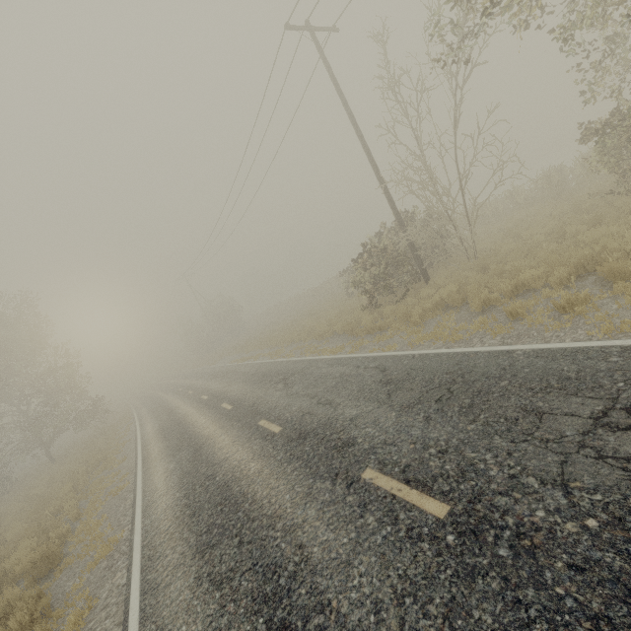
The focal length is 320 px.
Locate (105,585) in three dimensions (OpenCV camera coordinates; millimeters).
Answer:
(-4144, 5308, 6211)

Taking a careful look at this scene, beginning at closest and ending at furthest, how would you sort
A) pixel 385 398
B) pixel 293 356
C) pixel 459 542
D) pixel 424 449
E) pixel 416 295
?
pixel 459 542, pixel 424 449, pixel 385 398, pixel 416 295, pixel 293 356

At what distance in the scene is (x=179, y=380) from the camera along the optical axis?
33031 mm

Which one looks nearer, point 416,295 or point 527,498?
point 527,498

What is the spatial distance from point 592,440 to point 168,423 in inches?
667

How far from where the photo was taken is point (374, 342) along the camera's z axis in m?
11.1

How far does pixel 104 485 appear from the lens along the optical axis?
12.3 m

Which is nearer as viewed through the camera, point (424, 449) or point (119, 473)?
point (424, 449)

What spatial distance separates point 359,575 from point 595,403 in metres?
3.38

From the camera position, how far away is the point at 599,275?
656 centimetres

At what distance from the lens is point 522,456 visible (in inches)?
142

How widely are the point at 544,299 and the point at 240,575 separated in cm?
814

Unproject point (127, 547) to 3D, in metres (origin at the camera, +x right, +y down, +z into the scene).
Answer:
(-4.19, 5.18, 7.04)

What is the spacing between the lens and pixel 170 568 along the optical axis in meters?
5.29

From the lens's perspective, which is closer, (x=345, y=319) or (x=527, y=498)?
(x=527, y=498)

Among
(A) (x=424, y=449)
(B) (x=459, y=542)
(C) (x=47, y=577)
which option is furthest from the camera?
(C) (x=47, y=577)

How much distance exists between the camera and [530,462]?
3.48 meters

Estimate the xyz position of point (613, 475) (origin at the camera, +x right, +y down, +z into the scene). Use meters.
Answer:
(2.77, 1.49, 2.93)

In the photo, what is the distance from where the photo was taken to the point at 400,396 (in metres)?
6.29

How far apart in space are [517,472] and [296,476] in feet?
11.6

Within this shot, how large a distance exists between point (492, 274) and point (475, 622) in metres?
9.57

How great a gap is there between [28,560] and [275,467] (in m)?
7.28
